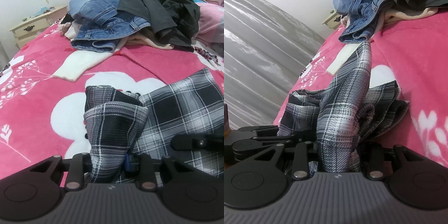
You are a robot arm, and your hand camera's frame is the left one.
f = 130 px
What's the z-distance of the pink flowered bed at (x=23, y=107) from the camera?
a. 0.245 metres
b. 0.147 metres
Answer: a.
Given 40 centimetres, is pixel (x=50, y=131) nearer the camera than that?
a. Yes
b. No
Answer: a.
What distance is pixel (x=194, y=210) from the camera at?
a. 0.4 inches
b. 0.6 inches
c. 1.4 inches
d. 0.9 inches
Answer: c.
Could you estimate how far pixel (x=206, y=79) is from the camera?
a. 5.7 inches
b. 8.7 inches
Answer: a.
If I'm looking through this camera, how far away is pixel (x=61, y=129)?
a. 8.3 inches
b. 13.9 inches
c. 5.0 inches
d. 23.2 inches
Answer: a.
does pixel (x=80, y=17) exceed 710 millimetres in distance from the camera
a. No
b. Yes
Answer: a.
